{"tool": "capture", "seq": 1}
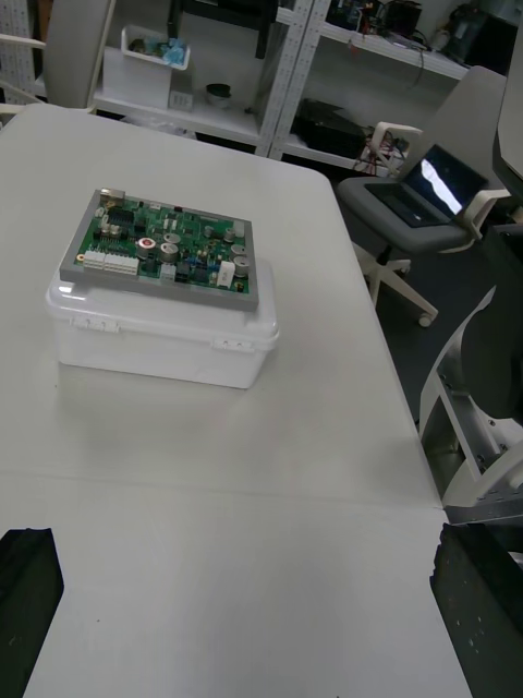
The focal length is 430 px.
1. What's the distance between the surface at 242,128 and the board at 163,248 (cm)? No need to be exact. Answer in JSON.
{"estimate_cm": 271}
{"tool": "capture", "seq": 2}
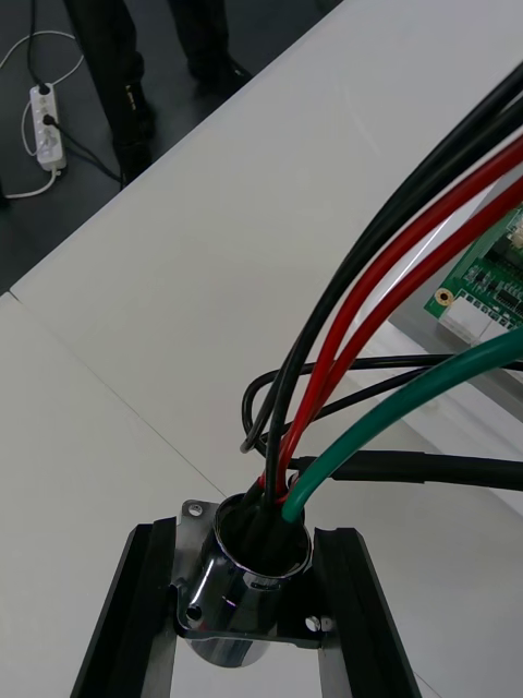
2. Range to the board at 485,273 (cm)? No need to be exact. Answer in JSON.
{"estimate_cm": 22}
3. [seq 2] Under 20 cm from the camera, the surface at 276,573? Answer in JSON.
{"estimate": true}
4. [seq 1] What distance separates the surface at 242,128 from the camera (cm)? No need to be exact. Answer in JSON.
{"estimate_cm": 280}
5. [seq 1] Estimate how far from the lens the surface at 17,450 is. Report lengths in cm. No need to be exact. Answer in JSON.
{"estimate_cm": 43}
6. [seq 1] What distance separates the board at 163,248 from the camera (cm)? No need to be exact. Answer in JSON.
{"estimate_cm": 45}
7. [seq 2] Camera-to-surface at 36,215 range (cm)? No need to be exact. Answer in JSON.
{"estimate_cm": 125}
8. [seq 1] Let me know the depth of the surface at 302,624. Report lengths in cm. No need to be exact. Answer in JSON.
{"estimate_cm": 39}
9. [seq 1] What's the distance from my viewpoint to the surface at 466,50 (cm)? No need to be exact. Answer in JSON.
{"estimate_cm": 248}
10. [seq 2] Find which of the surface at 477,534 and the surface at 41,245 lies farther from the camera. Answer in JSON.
{"estimate": "surface at 41,245"}
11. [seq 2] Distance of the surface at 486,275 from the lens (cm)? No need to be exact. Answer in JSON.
{"estimate_cm": 22}
